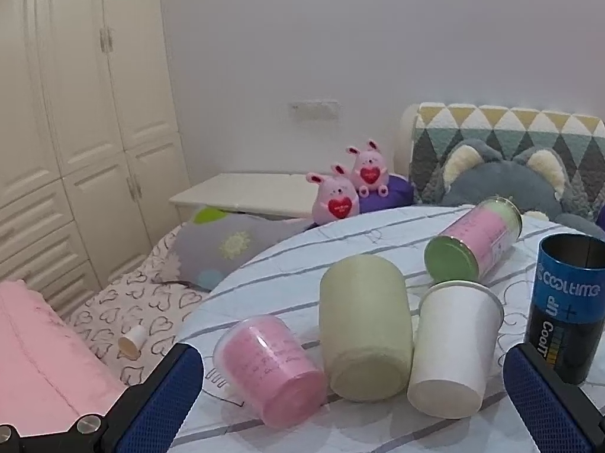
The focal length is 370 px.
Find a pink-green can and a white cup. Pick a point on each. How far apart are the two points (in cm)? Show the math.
Pink-green can: at (472, 245), depth ≈ 35.1 cm
White cup: at (462, 317), depth ≈ 24.9 cm
Difference in the image plane ≈ 6.5 cm
Depth difference = 35.1 − 24.9 = 10.2 cm
Straight-line distance = √(difference in the image plane² + depth difference²) = √(6.5² + 10.2²) = 12.1 cm
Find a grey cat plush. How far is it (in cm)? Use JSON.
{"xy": [475, 173], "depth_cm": 97.4}
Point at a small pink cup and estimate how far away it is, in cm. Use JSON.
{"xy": [258, 355], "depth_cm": 24.0}
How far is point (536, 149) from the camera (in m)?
0.932
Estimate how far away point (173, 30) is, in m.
1.599
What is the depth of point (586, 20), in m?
0.849
